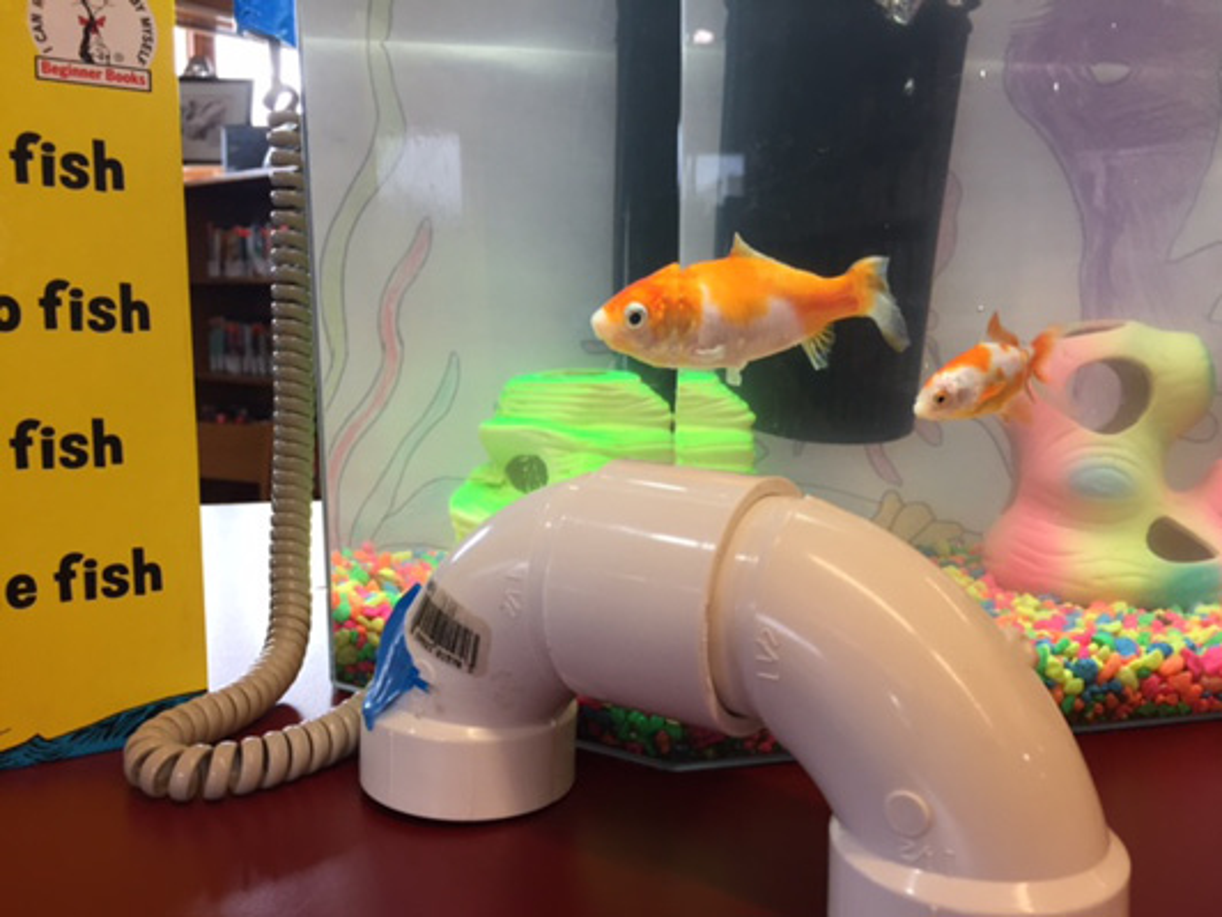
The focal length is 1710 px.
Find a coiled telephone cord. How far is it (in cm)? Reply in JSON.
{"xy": [283, 651], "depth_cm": 60.4}
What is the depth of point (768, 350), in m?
0.559
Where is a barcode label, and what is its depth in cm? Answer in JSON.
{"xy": [449, 630], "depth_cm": 50.2}
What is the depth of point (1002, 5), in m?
0.590
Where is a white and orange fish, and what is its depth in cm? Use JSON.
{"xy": [743, 311], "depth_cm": 55.0}
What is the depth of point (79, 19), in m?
0.541
